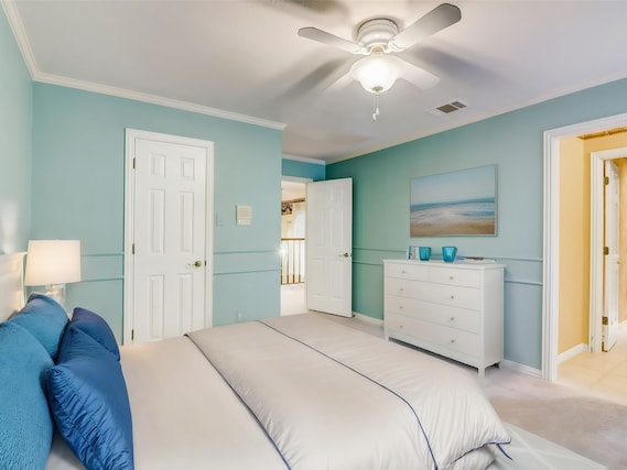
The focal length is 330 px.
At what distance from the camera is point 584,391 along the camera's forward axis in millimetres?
2658

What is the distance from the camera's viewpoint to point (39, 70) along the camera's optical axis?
260cm

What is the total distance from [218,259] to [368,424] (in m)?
2.64

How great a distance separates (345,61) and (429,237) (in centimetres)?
232

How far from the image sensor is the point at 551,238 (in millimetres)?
2880

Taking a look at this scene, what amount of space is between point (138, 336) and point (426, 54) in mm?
3342

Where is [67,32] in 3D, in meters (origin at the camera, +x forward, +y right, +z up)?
(2.12, -1.54, 1.27)

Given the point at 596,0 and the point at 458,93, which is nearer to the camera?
the point at 596,0

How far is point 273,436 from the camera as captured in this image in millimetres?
1124

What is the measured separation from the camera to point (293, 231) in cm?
1003

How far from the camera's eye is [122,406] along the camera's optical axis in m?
1.12

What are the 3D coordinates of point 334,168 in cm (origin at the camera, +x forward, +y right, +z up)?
(551, 35, 109)

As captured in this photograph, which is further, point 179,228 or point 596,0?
point 179,228

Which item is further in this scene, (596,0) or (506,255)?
(506,255)

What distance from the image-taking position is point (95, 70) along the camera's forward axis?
2.60 meters

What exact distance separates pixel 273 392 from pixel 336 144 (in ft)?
12.5

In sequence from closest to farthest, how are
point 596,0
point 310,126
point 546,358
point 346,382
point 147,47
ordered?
point 346,382, point 596,0, point 147,47, point 546,358, point 310,126

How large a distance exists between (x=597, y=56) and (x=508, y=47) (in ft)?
2.18

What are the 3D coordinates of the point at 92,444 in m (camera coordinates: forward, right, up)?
(0.96, -0.63, -0.60)

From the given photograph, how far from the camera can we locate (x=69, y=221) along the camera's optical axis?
2.81 m

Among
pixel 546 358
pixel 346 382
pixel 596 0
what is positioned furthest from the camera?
pixel 546 358

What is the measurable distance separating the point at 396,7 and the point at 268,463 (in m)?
2.18

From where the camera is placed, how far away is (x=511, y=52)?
2238 millimetres
